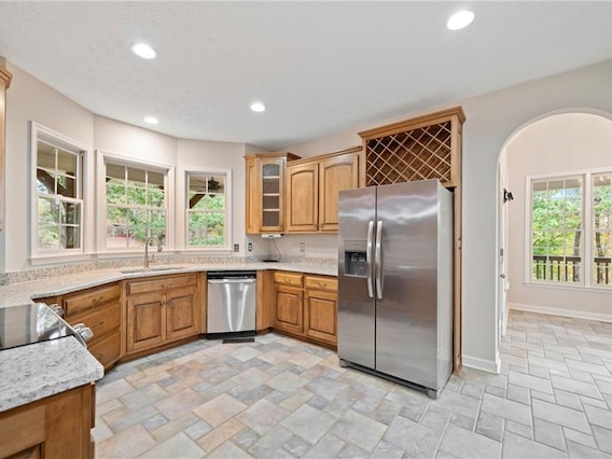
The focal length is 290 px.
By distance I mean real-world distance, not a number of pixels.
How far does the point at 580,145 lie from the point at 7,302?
711 centimetres

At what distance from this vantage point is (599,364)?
298 centimetres

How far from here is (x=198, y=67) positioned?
2356mm

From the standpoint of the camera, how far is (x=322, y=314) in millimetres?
3332

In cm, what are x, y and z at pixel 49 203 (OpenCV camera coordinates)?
(-251, -26, 280)

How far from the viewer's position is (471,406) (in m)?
2.24

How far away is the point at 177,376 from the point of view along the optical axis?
2622mm

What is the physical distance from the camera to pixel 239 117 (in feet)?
11.1

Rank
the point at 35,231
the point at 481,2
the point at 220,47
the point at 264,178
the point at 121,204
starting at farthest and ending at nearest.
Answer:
the point at 264,178 > the point at 121,204 > the point at 35,231 > the point at 220,47 > the point at 481,2

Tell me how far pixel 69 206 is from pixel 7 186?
0.78 m

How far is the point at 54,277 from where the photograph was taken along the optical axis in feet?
8.72

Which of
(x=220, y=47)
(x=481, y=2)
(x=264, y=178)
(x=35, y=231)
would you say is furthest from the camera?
(x=264, y=178)

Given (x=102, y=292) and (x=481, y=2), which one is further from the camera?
(x=102, y=292)

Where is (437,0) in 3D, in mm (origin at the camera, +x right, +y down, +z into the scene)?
(755, -1314, 1709)

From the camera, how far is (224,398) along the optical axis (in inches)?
90.2

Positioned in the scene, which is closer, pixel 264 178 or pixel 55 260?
pixel 55 260

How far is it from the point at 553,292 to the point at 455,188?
12.2 ft

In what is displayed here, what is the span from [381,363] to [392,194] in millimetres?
1503

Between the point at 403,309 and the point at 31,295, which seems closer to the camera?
the point at 31,295

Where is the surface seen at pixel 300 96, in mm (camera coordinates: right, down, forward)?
(-62, -1311, 2898)

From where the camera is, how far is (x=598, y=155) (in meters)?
4.70

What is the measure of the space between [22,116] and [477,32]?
3.57 meters

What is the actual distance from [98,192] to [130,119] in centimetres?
92
